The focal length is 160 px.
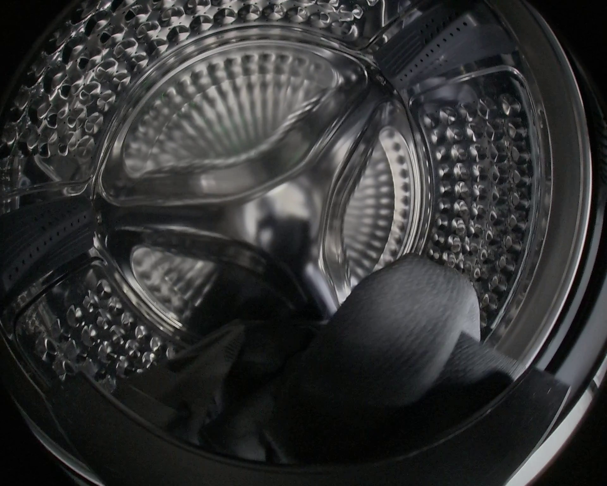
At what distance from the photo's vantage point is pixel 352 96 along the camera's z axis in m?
0.156

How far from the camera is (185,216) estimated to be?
0.149 meters

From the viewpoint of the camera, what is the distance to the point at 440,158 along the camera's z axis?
189mm

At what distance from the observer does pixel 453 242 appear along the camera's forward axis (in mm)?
197

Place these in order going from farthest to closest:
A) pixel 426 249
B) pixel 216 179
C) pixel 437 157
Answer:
1. pixel 426 249
2. pixel 437 157
3. pixel 216 179

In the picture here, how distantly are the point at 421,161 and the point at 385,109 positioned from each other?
0.353 feet

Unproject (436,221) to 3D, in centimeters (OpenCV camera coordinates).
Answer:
(22.4, -3.7, 22.8)

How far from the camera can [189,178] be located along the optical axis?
14.0 cm

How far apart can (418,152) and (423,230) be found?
0.440 ft

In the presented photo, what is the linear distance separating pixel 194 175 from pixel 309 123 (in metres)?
0.127

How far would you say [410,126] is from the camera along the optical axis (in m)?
0.196

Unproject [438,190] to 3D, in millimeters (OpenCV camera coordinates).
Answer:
(221, -87, 213)

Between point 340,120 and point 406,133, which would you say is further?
point 406,133

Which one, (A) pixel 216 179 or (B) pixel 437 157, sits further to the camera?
(B) pixel 437 157

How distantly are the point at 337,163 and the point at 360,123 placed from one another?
0.219ft

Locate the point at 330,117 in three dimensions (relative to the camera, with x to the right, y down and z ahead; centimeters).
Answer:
(3.0, -13.8, 15.2)

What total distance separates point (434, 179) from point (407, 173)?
49 mm

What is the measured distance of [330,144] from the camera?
157 millimetres

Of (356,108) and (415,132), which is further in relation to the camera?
(415,132)

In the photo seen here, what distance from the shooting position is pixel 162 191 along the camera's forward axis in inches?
5.46

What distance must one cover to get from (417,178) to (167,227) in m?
0.373

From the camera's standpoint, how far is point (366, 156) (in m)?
0.183

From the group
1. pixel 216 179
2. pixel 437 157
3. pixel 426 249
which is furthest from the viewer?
pixel 426 249
